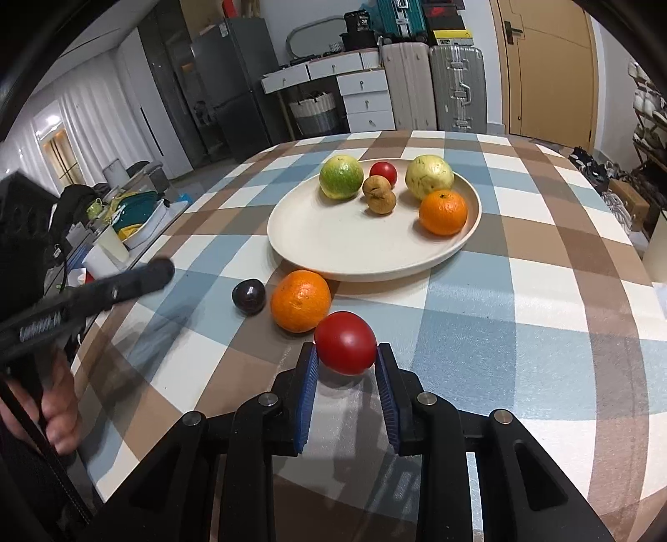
### Which of the two, the green-yellow fruit at <341, 176> or the red tomato at <345, 343>, is physically smaller?
red tomato

### Compared with the small tomato at <384, 172>, which side is the dark plum on in the image, left or right?
left

### To get to the orange at <443, 212>, which way along the depth axis does the red tomato at <345, 343> move, closer to the camera or farther from it?
farther

### In the wrist camera image, does the dark plum need to be moved right or left to be at the yellow fruit at <430, 176>?
right

### Which side of the image would the dark plum move toward on its way to the orange at <443, 212>, the left or the right?
right

